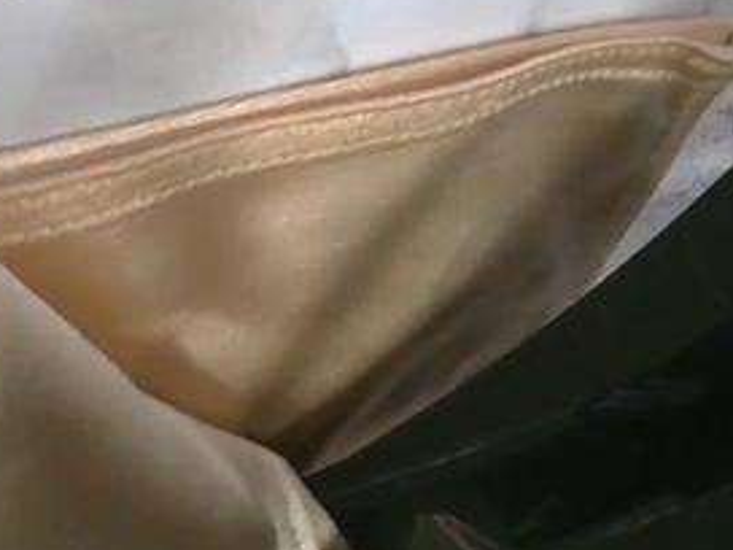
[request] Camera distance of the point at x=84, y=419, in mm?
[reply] 98 mm
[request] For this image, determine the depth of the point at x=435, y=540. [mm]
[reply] 138 mm
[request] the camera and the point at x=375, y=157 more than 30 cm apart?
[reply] no
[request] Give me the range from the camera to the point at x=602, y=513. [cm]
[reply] 17.0 cm
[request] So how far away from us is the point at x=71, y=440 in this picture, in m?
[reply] 0.096 m
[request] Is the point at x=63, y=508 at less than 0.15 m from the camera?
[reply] yes
